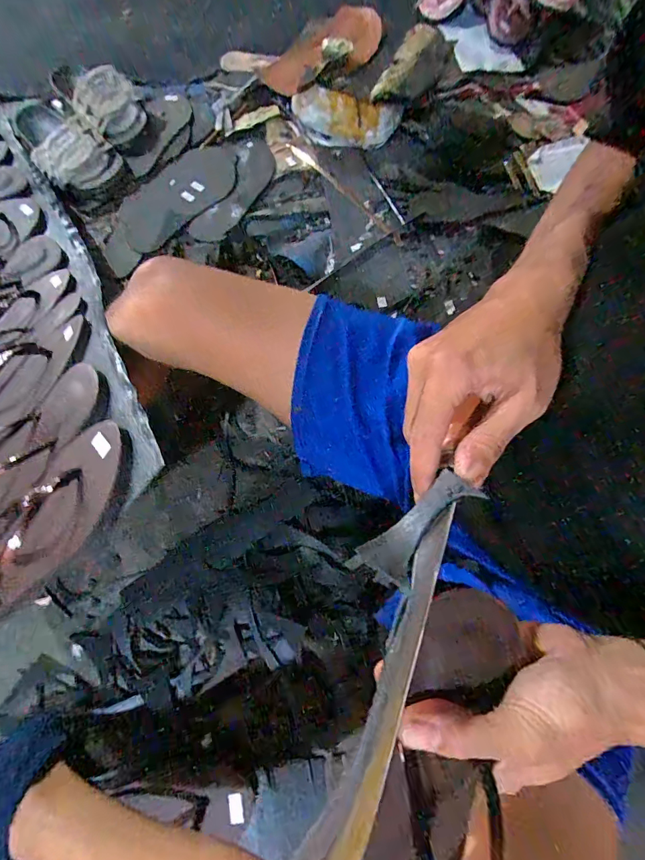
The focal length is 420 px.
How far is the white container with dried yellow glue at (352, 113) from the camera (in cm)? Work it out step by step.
Endpoints: (290, 101), (397, 128)
Actual span ≈ 19.6 cm
Span in pixels = √((397 - 290)² + (128 - 101)²) = 110 px
Depth = focal length · actual span / span in pixels = 420 · 19.6 / 110 = 74.8 cm
